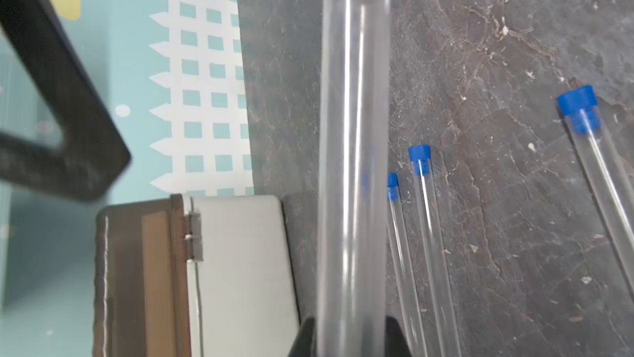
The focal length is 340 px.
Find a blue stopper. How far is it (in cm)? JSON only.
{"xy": [578, 101], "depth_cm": 17.0}
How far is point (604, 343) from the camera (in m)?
0.17
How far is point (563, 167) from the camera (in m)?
0.18
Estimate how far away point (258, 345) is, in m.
0.39
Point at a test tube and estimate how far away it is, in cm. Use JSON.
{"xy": [418, 151], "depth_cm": 26.0}
